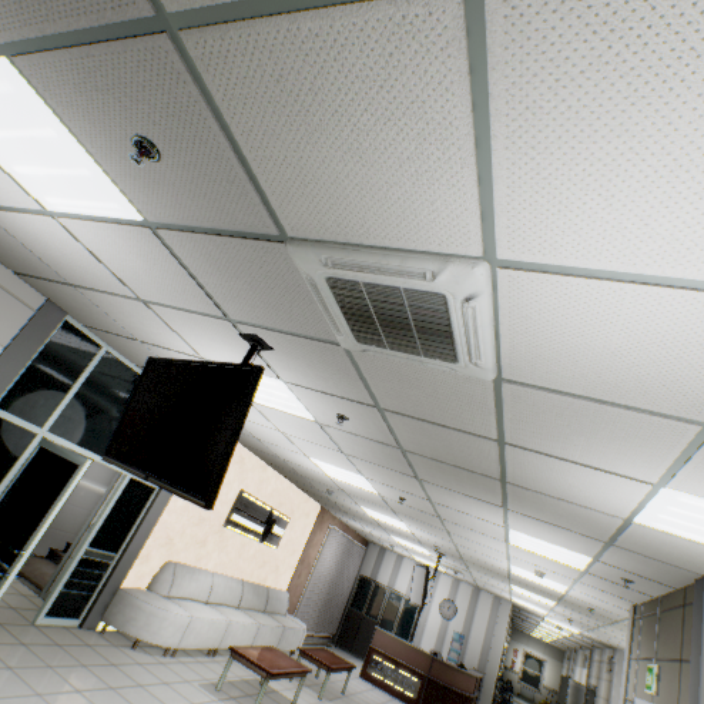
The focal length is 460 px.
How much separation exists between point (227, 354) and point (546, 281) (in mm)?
3156

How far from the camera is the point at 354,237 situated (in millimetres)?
2022

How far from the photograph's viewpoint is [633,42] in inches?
39.8

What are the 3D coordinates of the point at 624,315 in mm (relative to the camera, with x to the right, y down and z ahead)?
(1068, -146, 1787)

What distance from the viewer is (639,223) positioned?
1.41 meters

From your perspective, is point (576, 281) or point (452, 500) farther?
point (452, 500)

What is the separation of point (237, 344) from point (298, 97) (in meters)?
2.67

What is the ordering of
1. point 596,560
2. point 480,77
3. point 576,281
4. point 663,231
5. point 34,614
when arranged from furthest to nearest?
point 34,614 → point 596,560 → point 576,281 → point 663,231 → point 480,77

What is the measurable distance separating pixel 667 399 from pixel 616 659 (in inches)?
607

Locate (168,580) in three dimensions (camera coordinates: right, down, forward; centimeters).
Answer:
(-297, 369, 756)

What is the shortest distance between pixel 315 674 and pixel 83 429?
7.61 m

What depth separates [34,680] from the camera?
15.3 feet

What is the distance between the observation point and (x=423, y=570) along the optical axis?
10432 millimetres

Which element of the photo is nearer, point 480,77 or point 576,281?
point 480,77

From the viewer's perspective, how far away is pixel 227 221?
2.32 metres

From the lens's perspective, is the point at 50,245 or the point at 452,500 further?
the point at 452,500

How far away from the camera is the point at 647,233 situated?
56.2 inches

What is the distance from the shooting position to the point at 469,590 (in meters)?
15.3

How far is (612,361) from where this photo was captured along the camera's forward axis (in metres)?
2.07

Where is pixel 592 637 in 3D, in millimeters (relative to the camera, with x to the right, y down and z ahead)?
(7145, 8469, 14055)

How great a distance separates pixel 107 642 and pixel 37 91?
23.4 feet

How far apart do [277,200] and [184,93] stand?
538 millimetres

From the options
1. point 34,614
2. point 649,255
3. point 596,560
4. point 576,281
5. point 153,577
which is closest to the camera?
point 649,255
